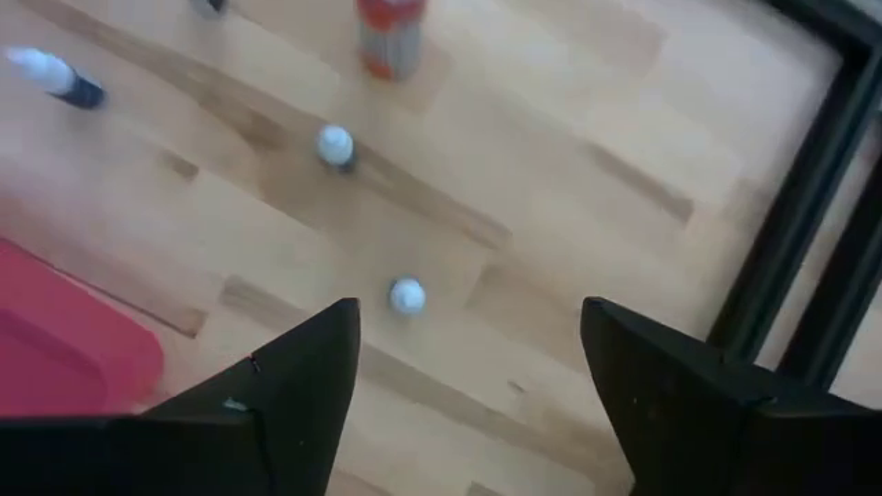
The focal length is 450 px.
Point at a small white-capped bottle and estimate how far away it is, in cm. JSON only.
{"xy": [405, 295], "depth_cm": 26.2}
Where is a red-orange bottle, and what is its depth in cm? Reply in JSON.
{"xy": [392, 39], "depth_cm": 22.3}
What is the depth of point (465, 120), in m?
0.278
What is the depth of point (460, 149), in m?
0.278
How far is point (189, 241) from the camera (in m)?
0.257
